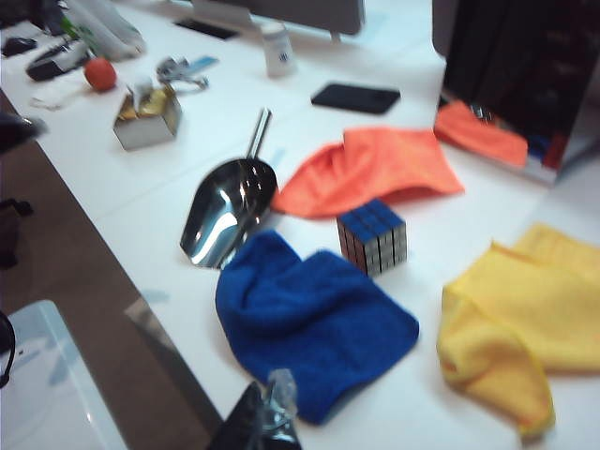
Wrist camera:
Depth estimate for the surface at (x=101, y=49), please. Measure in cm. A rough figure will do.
126 centimetres
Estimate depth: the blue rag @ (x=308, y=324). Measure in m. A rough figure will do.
0.44 metres
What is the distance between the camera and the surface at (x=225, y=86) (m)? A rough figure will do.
0.98 metres
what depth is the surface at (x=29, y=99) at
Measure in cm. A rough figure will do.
116 centimetres
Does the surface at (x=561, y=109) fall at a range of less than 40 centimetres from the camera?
no
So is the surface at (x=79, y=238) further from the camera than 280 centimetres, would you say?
no
